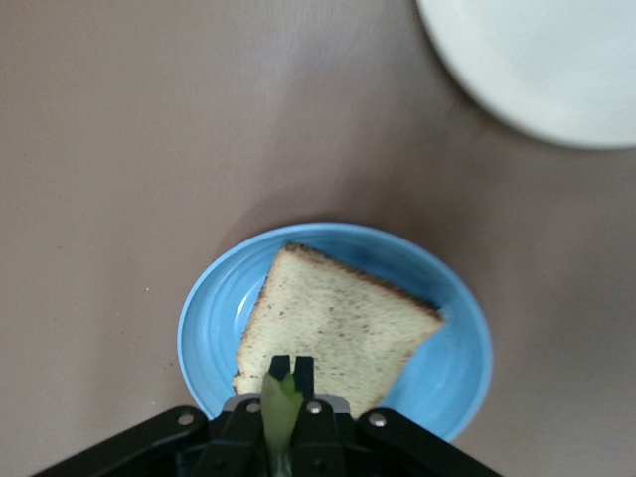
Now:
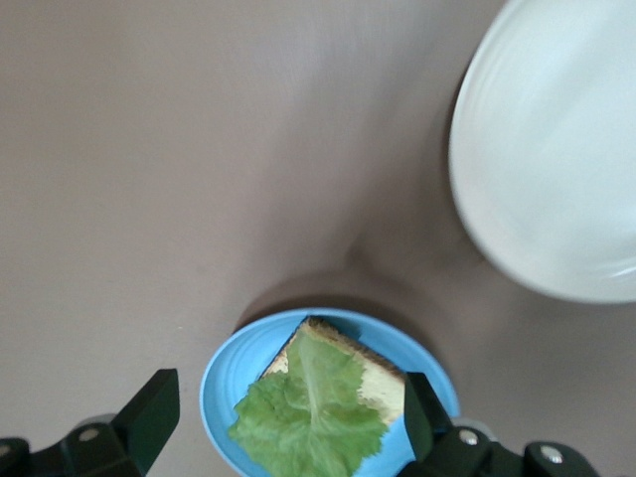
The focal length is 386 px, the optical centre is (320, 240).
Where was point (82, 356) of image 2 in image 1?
[54, 340]
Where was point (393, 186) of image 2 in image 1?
[357, 52]
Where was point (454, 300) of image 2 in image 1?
[462, 193]
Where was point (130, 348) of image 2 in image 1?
[101, 322]
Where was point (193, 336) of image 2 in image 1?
[165, 295]
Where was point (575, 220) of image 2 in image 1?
[605, 43]
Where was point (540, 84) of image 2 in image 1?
out of view
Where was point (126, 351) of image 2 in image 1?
[98, 326]
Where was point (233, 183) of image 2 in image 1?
[166, 91]
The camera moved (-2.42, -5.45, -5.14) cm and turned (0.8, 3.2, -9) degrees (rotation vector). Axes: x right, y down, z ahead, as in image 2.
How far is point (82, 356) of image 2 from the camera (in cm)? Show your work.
Same point in image 1: (54, 340)
Lens distortion: small
Without the rotation = (54, 340) rotated by (-0.8, -3.2, 9) degrees = (6, 304)
Parallax in x = 6 - 82 = -76 px
Pixels from centre = 6 - 320 = -314 px
Depth = (focal length * move right - pixels from centre * move ahead) / parallax = (386 * (-2.42) - (-314) * (-5.14)) / (-76) = (-934.12 - 1613.96) / (-76) = -2548.08 / (-76) = 33.5 cm
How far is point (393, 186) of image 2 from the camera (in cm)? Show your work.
Same point in image 1: (357, 52)
Lens distortion: small
Without the rotation = (357, 52) rotated by (-0.8, -3.2, 9) degrees = (363, 66)
Parallax in y = 66 - 186 = -120 px
Pixels from centre = 66 - 240 = -174 px
Depth = (focal length * move down - pixels from centre * move ahead) / parallax = (386 * (-5.45) - (-174) * (-5.14)) / (-120) = (-2103.7 - 894.36) / (-120) = -2998.06 / (-120) = 25.0 cm
